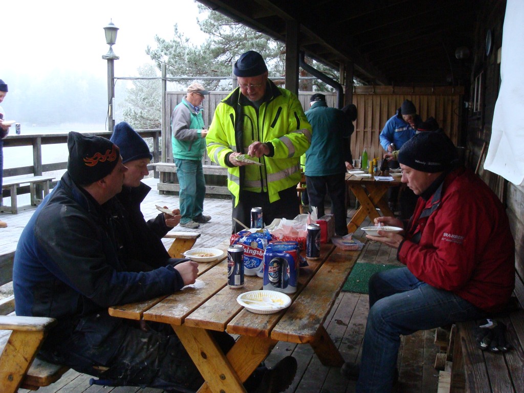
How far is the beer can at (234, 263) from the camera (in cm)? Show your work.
Opposite edges: (235, 244), (236, 288)
Actual size ≈ 19.0 cm
Size in pixels = √((236 - 235)² + (288 - 244)²) = 44 px
Focal length ≈ 480 px
Depth = focal length · actual size / size in pixels = 480 · 19.0 / 44 = 207.3 cm
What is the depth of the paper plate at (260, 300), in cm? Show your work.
Opposite edges: (237, 301), (291, 301)
Actual size ≈ 21.4 cm
Size in pixels = 291 - 237 = 54 px
Depth = focal length · actual size / size in pixels = 480 · 21.4 / 54 = 190.2 cm
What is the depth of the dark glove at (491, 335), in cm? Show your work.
Opposite edges: (476, 338), (508, 339)
Actual size ≈ 13.7 cm
Size in pixels = √((508 - 476)² + (339 - 338)²) = 32 px
Depth = focal length · actual size / size in pixels = 480 · 13.7 / 32 = 205.5 cm
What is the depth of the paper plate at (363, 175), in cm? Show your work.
Opposite edges: (354, 175), (371, 175)
Actual size ≈ 21.6 cm
Size in pixels = 371 - 354 = 17 px
Depth = focal length · actual size / size in pixels = 480 · 21.6 / 17 = 609.9 cm
